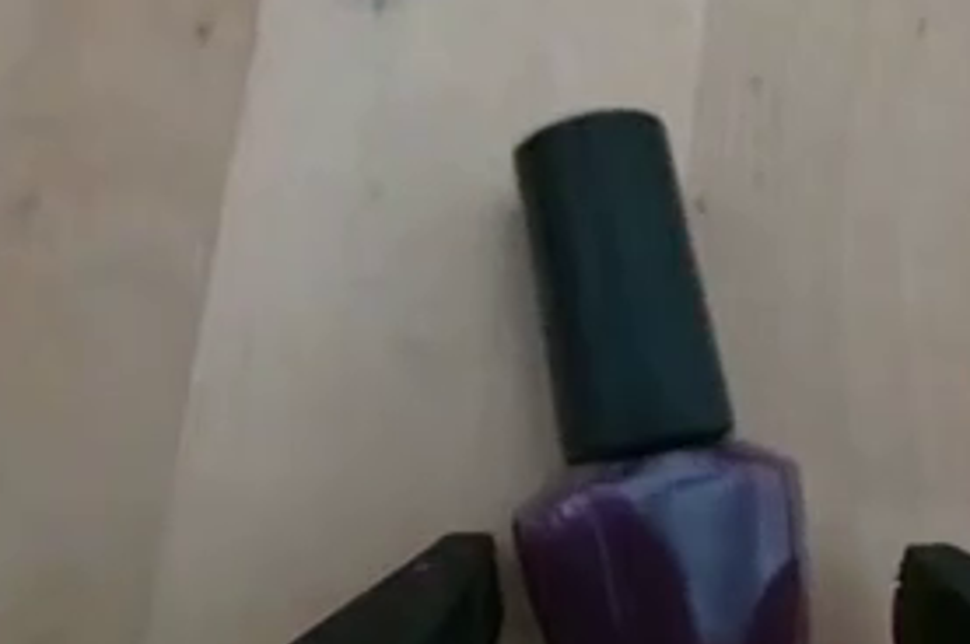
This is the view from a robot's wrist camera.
the dark cap at pixel (618,278) max extent - 32 millimeters.
breadth of the dark cap at pixel (618,278) - 14 millimeters.
the purple nail polish bottle at pixel (660,586) → the dark cap at pixel (618,278) length - 27 millimeters.
